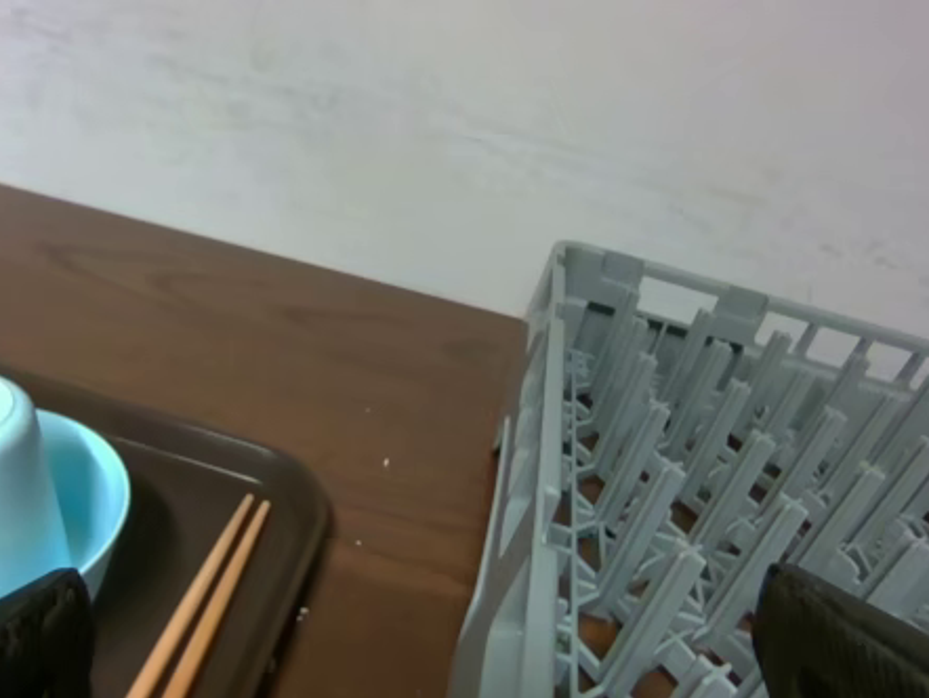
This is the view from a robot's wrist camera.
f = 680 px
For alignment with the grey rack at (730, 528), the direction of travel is right.
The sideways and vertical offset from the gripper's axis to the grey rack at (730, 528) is 6.7 inches to the right and 6.0 inches down.
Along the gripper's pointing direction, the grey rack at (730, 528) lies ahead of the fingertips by 8.8 inches.
